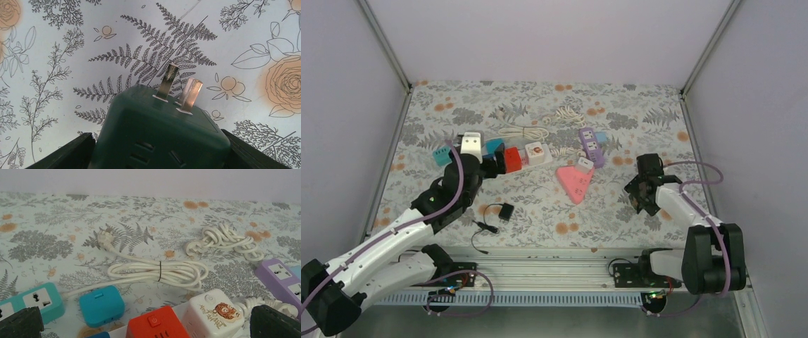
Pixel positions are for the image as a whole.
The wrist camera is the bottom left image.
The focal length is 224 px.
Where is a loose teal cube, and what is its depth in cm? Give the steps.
Location: (101, 305)
Edge pixels: (82, 313), (122, 298)
Apparent size = sqrt((122 - 82)^2 + (313 - 298)^2) = 43 px
Actual size: about 6.5 cm
Depth = focal length * actual size / apparent size = 224 * 6.5 / 43 = 33.9 cm
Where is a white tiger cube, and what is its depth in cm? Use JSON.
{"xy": [212, 314], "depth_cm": 27.7}
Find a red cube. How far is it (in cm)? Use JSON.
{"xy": [159, 334], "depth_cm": 25.1}
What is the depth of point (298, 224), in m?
0.613
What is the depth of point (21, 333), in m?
0.080
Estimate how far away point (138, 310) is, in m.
0.368
